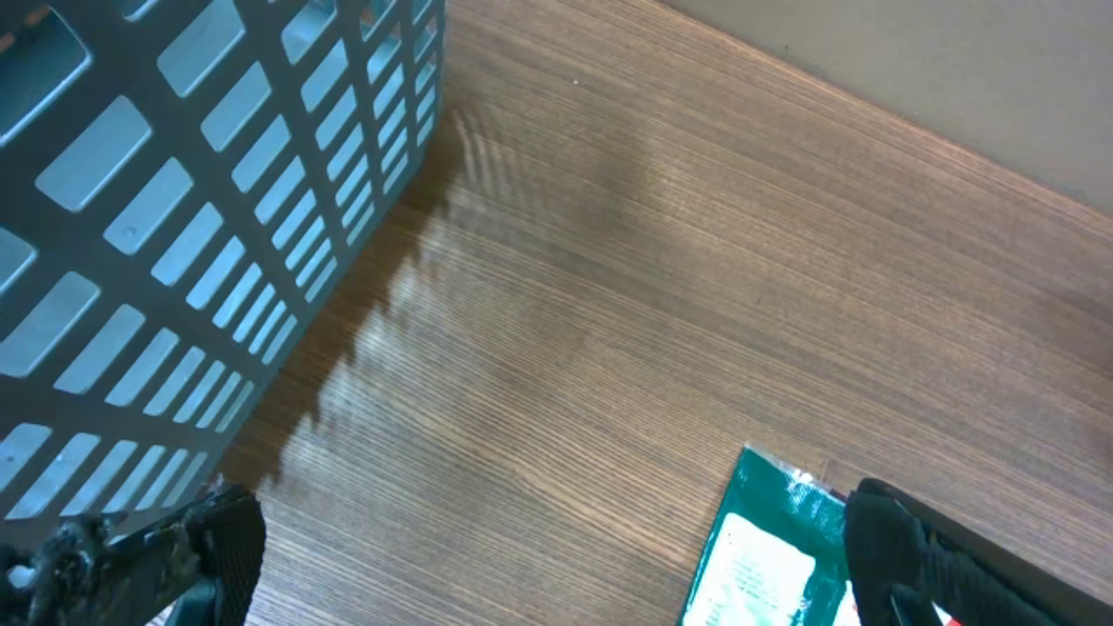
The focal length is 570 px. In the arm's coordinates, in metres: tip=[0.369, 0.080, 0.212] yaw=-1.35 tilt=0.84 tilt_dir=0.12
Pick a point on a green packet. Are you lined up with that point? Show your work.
Green packet: at (771, 579)
Going straight down, the gripper lands at: (509, 528)
Offset right in the picture: about 0.141 m
Offset up in the picture: about -0.025 m
Picture right, in the arm's axes = (cos(yaw), sin(yaw)) = (cos(-1.35), sin(-1.35)) = (0.219, -0.976)
Picture up, in the arm's axes = (-sin(yaw), cos(yaw)) = (0.976, 0.219)
Move = offset right * picture right + offset up * picture up = 0.141 * (0.219, -0.976) + (-0.025) * (0.976, 0.219) = (0.006, -0.143) m
New position = tip + move = (0.369, 0.080) + (0.006, -0.143) = (0.375, -0.063) m
Distance to move = sqrt(0.006^2 + (-0.143)^2) = 0.143 m
Lined up (within 0.02 m)? 0.143 >= 0.02, so no
